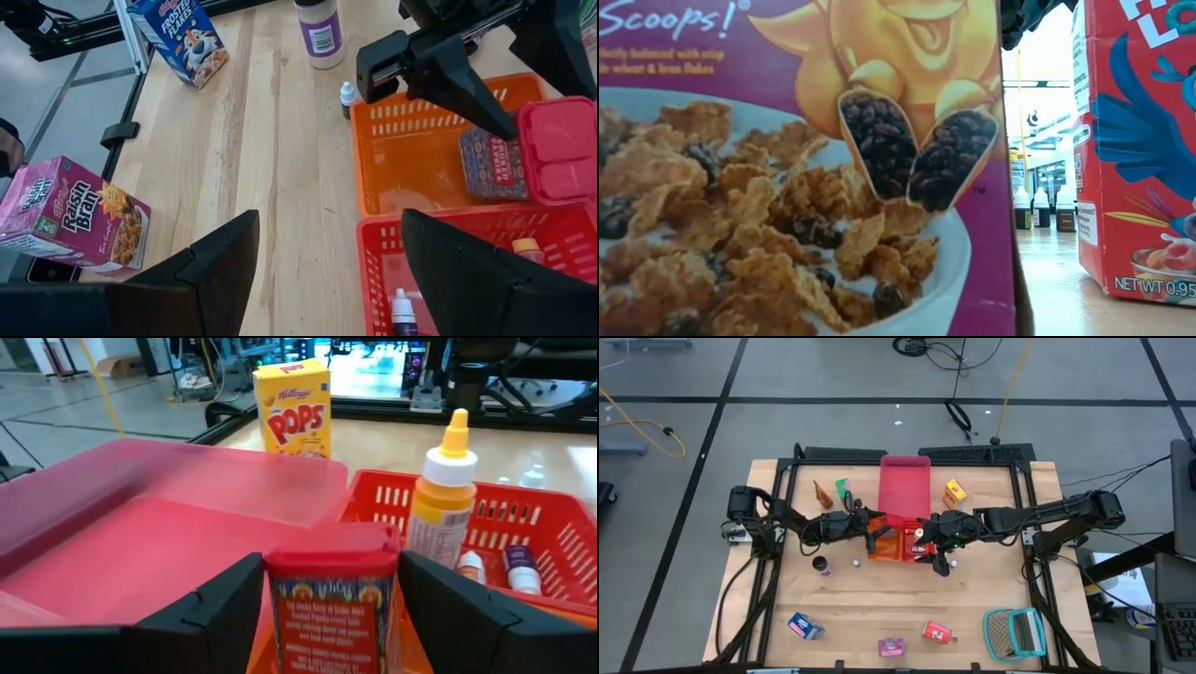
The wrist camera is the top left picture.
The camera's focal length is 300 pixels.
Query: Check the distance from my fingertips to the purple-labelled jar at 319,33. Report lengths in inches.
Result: around 11.7 in
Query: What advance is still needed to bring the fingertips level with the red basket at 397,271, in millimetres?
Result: around 114 mm
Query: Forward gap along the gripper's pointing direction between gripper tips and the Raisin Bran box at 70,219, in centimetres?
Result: around 12.4 cm
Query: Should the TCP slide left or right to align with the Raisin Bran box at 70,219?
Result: left
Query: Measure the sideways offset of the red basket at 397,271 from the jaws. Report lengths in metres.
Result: right 0.071 m
